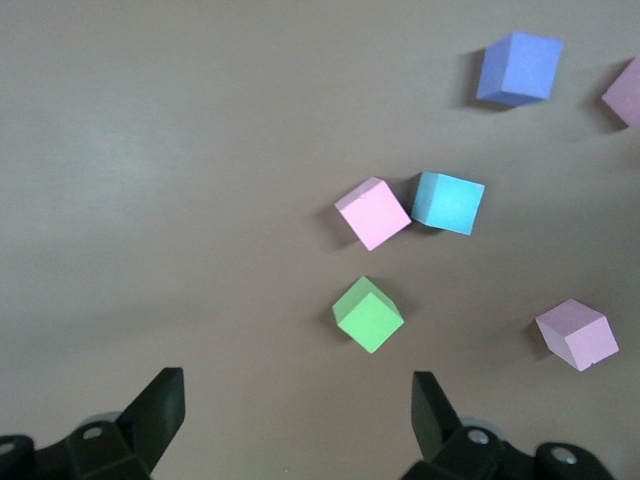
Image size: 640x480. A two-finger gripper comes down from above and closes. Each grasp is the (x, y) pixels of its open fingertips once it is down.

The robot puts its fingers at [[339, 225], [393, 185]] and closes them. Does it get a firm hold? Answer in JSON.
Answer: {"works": true}

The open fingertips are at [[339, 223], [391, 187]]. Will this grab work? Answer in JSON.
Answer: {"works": true}

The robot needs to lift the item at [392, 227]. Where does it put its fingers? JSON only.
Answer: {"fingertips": [[343, 231], [397, 192]]}

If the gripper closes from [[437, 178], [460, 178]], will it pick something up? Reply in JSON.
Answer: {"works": false, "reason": "too_narrow"}

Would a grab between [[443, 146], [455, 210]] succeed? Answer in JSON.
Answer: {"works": false, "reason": "finger_hits_object"}

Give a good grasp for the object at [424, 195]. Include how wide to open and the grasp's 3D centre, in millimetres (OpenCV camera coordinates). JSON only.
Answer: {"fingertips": [[416, 225], [472, 178]], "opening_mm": 90, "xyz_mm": [151, -53, 483]}

